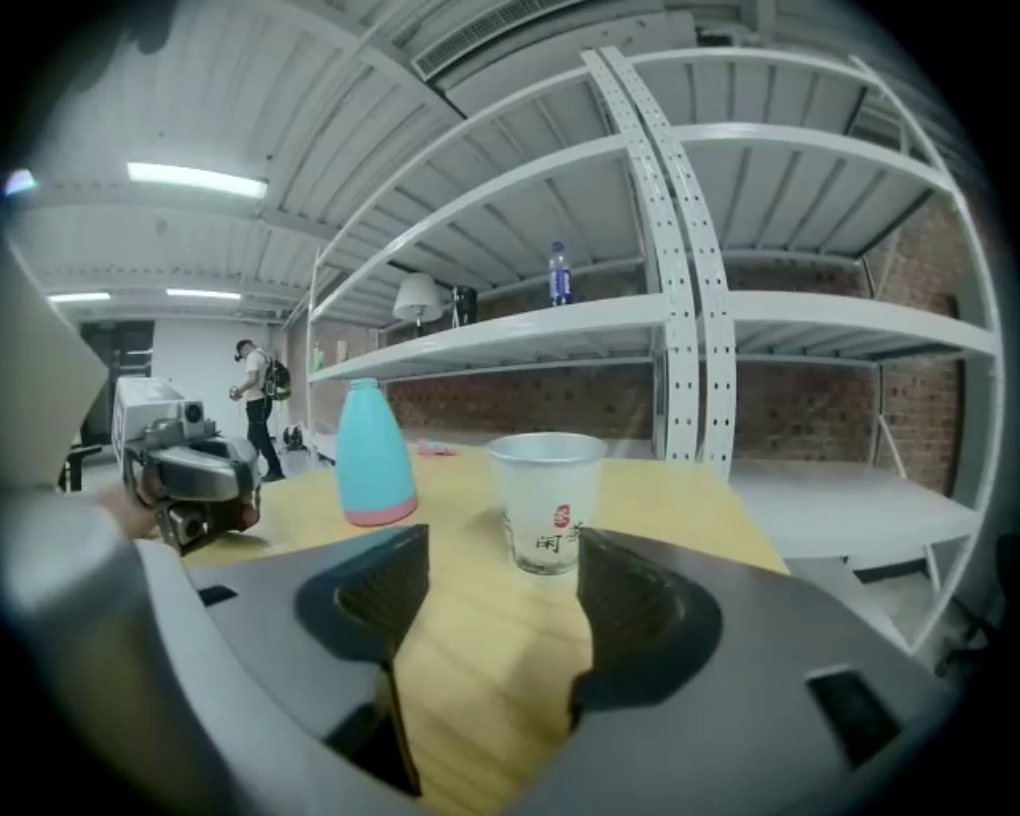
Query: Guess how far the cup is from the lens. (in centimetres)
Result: 12.5 centimeters
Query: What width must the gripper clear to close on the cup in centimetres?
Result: 5.5 centimeters
